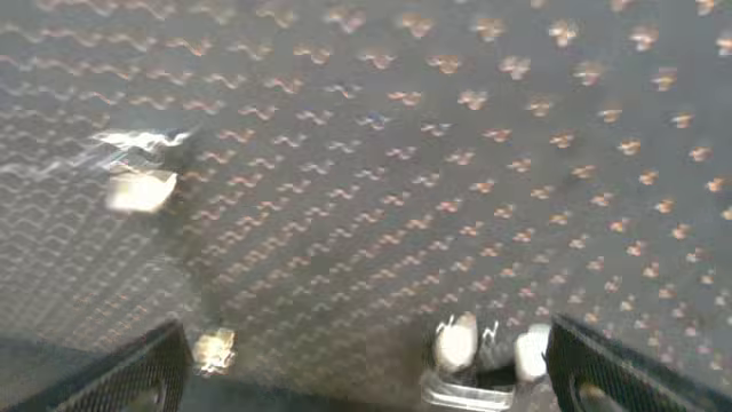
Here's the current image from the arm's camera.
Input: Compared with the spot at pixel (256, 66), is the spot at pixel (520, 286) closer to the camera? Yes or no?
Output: no
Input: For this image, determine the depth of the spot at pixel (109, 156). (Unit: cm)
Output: 19.3
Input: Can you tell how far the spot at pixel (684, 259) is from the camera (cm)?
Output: 17.2
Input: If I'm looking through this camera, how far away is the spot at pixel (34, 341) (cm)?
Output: 33.3
